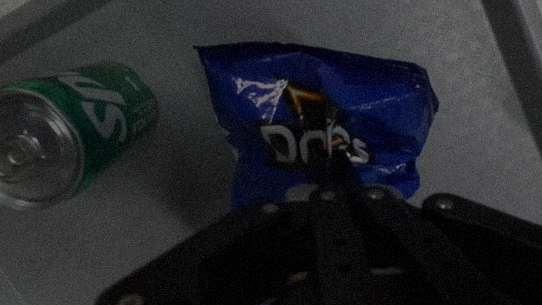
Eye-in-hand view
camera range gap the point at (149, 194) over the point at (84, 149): 0.115 m
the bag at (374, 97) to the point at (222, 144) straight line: 0.138 m
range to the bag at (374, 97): 0.162 m
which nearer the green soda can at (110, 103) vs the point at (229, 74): The point at (229, 74)
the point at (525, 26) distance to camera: 0.257 m
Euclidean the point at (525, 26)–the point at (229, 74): 0.198 m
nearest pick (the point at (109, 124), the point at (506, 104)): The point at (109, 124)
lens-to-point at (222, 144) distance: 0.279 m
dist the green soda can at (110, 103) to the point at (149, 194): 0.102 m
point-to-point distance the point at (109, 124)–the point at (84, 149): 0.025 m
